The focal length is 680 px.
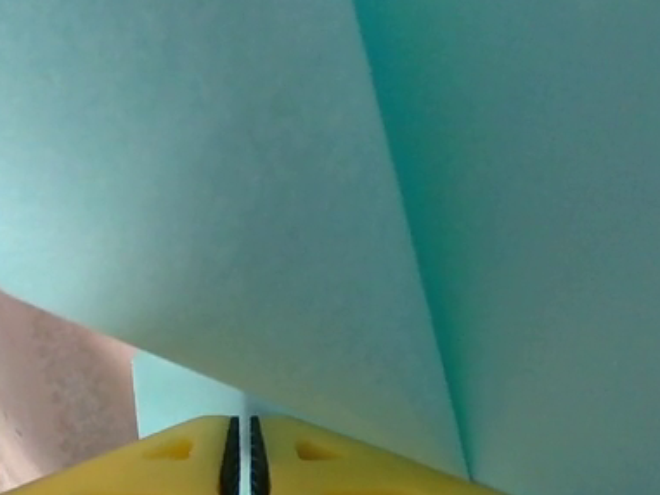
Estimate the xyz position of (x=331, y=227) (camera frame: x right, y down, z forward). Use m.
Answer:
(0.000, -0.002, 0.068)

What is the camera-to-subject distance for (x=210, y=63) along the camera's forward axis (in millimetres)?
60

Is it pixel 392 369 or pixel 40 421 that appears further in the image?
pixel 40 421

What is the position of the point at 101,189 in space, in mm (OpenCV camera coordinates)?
(-22, -6, 63)

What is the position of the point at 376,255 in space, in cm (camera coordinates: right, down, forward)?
(0.4, 0.1, 6.9)

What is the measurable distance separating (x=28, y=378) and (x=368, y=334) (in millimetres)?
144

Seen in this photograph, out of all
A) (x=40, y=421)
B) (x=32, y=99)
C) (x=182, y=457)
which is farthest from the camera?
(x=40, y=421)

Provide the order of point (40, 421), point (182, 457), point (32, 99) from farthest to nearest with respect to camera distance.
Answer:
point (40, 421), point (182, 457), point (32, 99)

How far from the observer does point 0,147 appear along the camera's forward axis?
6.0 cm

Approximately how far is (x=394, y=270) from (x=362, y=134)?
1.4 centimetres

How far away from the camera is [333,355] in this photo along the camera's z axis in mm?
74

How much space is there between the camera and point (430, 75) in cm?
6.2

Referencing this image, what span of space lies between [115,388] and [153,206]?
85mm

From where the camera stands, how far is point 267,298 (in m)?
0.070

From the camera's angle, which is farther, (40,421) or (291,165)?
(40,421)

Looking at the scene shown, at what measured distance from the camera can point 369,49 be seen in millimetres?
65

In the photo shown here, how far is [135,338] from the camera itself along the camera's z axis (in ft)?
0.231

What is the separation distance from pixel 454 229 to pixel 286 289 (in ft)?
0.058

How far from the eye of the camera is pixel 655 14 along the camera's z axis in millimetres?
48

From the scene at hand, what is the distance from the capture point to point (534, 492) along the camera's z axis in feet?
0.231
